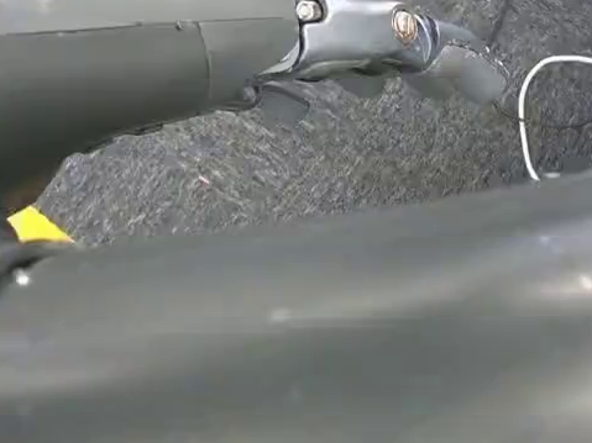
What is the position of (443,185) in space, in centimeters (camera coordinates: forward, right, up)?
(76.2, 21.8, 5.3)

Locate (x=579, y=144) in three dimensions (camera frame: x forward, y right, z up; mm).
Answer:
(733, 423, 114)

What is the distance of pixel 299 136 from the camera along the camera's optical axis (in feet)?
2.563

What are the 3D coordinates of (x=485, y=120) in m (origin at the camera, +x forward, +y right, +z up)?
(0.760, 0.284, 0.153)

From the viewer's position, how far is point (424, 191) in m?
0.765

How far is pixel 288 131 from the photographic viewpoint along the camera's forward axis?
0.784 m

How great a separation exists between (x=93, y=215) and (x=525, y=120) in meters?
0.642

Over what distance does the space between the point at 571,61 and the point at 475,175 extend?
23.1 centimetres

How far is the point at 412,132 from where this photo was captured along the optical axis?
768mm

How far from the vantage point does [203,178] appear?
78.9 cm

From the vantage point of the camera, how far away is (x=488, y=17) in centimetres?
75.5

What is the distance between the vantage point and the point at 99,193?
800mm

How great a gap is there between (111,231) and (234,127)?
0.740 feet

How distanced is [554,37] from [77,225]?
75.3 cm

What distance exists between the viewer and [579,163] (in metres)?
0.734

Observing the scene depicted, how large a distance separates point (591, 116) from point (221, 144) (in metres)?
0.552

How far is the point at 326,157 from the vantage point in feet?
2.549
